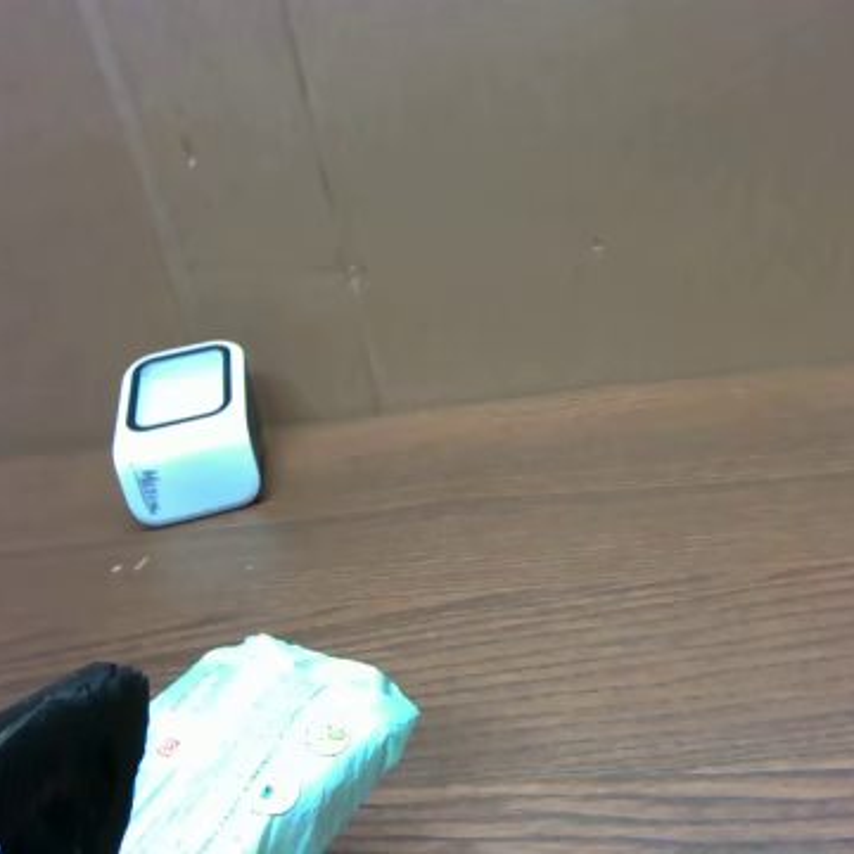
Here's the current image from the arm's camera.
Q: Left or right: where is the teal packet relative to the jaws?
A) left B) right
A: A
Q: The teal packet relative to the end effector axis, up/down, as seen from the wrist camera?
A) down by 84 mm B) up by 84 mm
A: A
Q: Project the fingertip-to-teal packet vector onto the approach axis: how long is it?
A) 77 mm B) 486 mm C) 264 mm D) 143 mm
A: A
